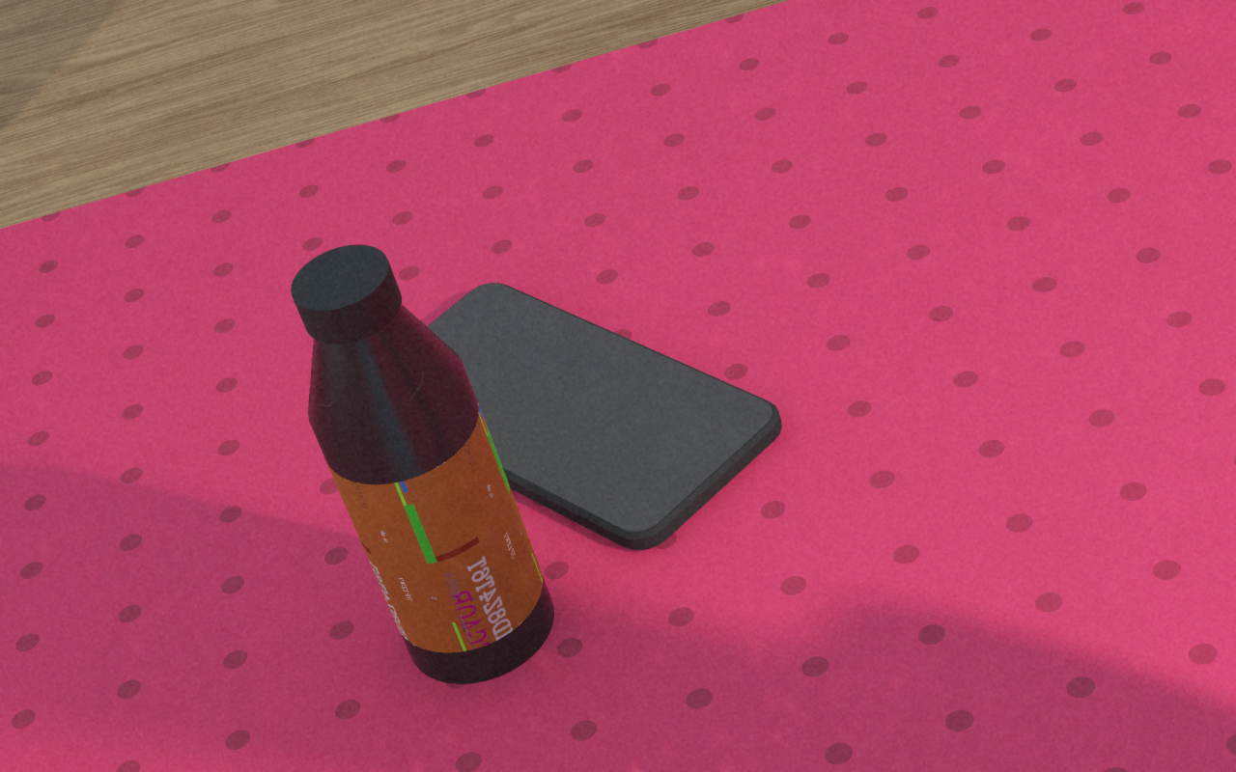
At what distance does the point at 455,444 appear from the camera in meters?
0.819

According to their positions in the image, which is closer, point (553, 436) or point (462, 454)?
point (462, 454)

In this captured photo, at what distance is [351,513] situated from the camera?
83.9 cm

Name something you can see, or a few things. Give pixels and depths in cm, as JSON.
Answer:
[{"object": "bottle", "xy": [418, 474], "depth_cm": 81.6}]

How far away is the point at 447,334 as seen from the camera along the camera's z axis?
100.1cm

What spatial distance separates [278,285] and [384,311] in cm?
28.0

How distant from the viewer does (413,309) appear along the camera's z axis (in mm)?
1032

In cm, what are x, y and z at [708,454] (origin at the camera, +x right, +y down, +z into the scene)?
(3.0, 2.3, 91.6)

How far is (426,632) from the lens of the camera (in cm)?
86.1

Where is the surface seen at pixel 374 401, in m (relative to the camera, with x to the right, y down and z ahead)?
(-0.072, 0.005, 0.803)

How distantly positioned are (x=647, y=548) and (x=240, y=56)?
171.3 cm

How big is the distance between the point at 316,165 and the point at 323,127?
1297mm

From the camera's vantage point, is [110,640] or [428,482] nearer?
[428,482]

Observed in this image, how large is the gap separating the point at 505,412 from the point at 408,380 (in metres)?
0.156

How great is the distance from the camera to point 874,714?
82.1cm

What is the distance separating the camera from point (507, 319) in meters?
0.999

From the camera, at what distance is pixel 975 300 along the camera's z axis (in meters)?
0.954

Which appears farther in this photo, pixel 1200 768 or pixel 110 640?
pixel 110 640
